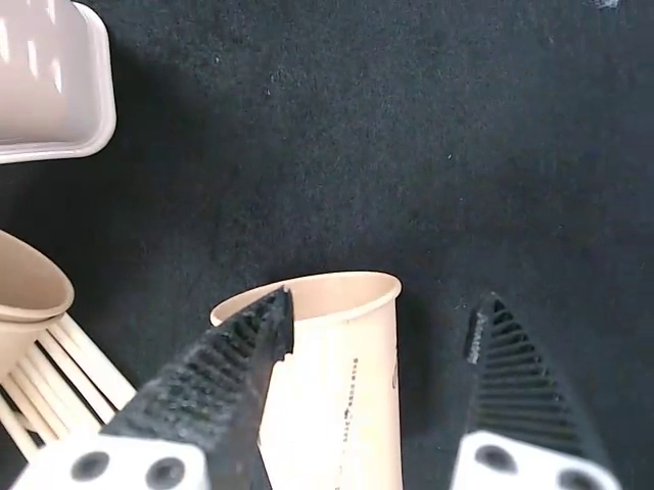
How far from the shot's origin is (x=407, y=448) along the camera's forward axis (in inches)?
8.86

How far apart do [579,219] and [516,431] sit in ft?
0.572

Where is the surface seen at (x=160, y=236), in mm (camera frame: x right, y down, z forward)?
(-77, -1, 223)

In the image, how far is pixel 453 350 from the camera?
8.85 inches

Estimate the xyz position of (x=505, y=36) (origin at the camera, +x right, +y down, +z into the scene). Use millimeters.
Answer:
(89, -98, 225)

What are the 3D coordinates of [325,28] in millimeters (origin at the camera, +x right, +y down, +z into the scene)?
(2, -101, 225)

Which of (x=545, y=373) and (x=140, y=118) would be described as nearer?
(x=545, y=373)

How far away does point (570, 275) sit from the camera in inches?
8.88

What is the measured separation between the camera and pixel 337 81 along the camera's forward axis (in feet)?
0.738

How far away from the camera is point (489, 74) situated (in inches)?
8.87

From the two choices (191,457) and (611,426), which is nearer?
(191,457)

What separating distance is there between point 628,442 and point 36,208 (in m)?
0.308

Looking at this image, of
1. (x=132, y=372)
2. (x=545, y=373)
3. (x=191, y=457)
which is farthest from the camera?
(x=132, y=372)

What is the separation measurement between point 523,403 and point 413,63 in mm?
179

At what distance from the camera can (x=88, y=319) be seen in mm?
224

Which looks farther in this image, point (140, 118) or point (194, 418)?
point (140, 118)

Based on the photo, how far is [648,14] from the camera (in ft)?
0.740

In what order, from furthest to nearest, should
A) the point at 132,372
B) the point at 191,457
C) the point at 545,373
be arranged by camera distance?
the point at 132,372, the point at 545,373, the point at 191,457

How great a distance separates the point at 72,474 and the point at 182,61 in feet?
0.646

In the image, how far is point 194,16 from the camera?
22.5cm

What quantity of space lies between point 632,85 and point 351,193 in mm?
147

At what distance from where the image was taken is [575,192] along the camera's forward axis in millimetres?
226

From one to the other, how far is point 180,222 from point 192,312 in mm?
44
